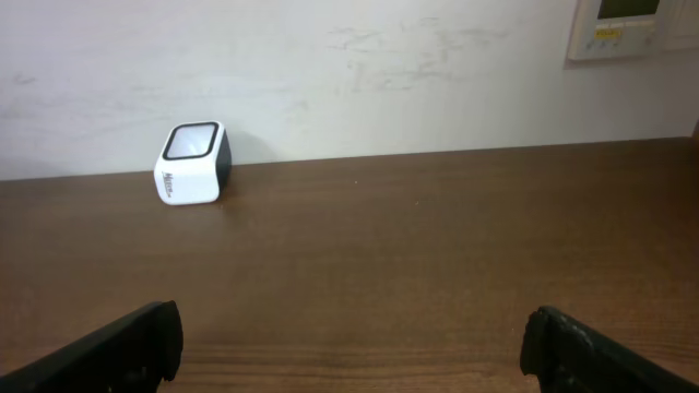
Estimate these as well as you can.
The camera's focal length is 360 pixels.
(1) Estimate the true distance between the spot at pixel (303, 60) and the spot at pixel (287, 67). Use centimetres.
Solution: 2.7 cm
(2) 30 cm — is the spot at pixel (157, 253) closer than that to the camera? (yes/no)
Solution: no
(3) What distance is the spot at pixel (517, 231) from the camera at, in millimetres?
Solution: 405 mm
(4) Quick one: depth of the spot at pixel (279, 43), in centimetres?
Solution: 54.4 cm
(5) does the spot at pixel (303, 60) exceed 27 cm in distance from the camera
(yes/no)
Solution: yes
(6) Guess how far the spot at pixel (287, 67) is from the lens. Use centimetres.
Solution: 56.1 cm
